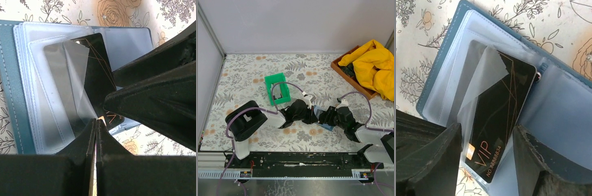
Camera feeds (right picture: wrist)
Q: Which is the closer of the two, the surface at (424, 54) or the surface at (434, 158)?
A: surface at (434, 158)
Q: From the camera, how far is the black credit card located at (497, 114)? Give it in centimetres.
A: 15.1
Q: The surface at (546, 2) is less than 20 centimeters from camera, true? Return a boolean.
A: true
